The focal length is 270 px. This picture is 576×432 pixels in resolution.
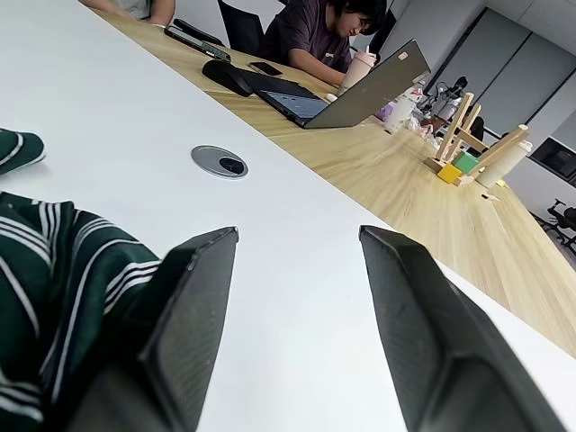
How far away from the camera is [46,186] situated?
0.545ft

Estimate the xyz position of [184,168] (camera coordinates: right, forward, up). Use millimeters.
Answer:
(-99, 256, 56)

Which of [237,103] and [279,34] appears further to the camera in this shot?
[279,34]

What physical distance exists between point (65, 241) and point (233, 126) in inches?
11.73

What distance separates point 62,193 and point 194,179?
0.332 ft

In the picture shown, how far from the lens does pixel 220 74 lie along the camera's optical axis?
0.513 m

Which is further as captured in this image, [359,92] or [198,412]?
[359,92]

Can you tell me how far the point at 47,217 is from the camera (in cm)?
14.3

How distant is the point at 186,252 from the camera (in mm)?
70

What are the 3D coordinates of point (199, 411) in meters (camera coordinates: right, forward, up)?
(-0.024, 0.071, -0.048)

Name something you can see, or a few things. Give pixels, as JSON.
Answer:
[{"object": "T-shirt", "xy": [53, 287]}, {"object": "wooden table", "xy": [405, 170]}]

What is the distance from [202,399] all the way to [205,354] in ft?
0.039

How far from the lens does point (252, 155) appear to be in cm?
34.7

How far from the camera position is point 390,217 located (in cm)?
41.9

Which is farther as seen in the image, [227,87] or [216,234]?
[227,87]

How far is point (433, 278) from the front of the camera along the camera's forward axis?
2.47 inches

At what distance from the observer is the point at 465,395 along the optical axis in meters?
0.051

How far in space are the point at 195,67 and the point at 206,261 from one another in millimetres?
578
